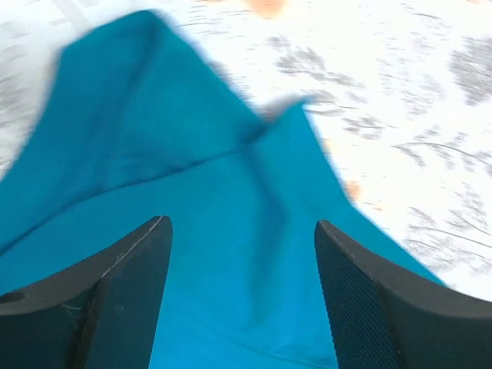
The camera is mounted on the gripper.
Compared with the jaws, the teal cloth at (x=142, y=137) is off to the left.
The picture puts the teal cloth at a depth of 227 mm.
